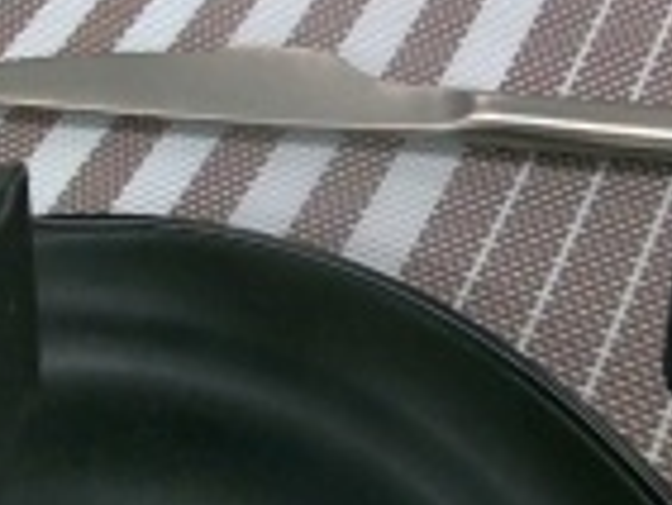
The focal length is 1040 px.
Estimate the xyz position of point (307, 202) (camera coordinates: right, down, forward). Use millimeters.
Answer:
(-6, -10, 197)

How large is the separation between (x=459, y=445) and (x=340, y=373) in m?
0.021

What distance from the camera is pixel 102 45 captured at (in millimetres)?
220

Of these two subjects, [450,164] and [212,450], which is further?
[450,164]

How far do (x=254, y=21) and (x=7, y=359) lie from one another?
0.469 feet

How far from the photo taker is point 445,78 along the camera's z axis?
0.209m

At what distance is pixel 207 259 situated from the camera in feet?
0.539

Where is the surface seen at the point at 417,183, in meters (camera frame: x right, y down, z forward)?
(0.015, -0.013, 0.197)

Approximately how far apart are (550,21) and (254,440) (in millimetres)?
108

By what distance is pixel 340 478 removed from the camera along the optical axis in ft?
0.525

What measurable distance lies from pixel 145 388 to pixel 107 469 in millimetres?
14

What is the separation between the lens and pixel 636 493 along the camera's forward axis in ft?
0.469

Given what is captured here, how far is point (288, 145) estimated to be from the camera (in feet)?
0.670

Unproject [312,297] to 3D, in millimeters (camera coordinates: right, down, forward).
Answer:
(-4, 7, 161)

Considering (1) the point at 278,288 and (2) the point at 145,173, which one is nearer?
(1) the point at 278,288

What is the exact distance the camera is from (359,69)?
21.2cm

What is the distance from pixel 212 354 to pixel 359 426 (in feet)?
0.085

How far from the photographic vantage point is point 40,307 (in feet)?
0.554

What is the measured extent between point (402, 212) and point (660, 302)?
0.047 meters

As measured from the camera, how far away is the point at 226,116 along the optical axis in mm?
207
